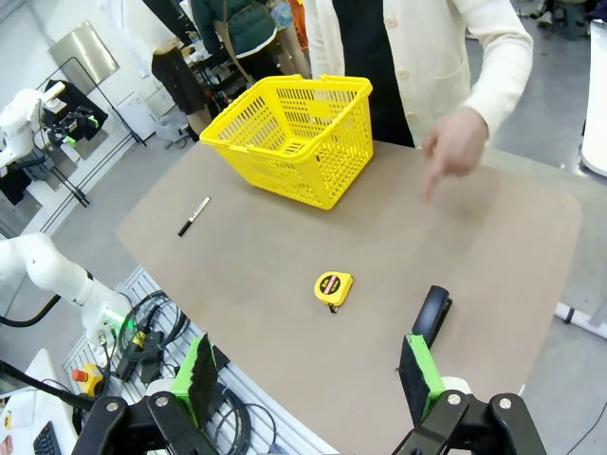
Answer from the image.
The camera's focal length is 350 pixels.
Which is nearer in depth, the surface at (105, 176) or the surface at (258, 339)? Should be the surface at (258, 339).
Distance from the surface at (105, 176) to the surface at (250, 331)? They're about 4.10 metres apart.
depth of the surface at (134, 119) It's 3.69 metres away.
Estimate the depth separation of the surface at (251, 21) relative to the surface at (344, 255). About 1.04 metres.
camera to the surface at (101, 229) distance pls It's about 3.01 metres away.
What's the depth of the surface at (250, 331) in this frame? Around 0.68 metres.
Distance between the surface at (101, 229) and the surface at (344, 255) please Best guess: 3.08 metres.
